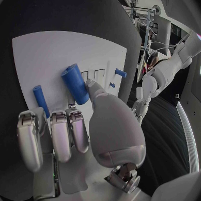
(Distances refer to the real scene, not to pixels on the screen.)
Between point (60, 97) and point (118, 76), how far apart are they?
26.5cm

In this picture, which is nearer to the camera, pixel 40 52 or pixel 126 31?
pixel 40 52

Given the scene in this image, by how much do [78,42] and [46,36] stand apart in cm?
6.5

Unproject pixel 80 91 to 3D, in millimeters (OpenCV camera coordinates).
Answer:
(-35, -13, 123)

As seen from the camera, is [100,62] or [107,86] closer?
[100,62]

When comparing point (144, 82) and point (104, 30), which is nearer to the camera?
point (104, 30)

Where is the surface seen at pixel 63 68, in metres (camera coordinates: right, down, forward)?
(-0.069, -0.049, 0.115)

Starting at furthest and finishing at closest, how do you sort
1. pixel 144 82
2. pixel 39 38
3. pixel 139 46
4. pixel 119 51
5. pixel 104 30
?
1. pixel 139 46
2. pixel 144 82
3. pixel 119 51
4. pixel 104 30
5. pixel 39 38

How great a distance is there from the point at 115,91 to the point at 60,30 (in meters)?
0.317

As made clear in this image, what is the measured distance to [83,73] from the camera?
15.6 centimetres

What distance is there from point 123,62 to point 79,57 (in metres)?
0.255

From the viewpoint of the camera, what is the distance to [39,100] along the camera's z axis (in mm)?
83

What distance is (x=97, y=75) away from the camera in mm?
196

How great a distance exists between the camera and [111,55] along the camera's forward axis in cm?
22.3

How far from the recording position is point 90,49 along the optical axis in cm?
14.9

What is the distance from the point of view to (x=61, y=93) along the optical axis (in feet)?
0.420

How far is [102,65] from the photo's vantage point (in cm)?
20.2

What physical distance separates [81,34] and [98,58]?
0.245ft

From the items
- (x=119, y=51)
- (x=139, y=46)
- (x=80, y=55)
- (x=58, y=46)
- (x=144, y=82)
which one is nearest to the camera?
(x=58, y=46)

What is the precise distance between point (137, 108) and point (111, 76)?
0.233 meters

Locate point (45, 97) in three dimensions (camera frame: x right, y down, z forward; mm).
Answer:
(-101, -5, 102)

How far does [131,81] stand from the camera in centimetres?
65.9

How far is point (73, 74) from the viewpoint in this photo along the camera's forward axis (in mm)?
109
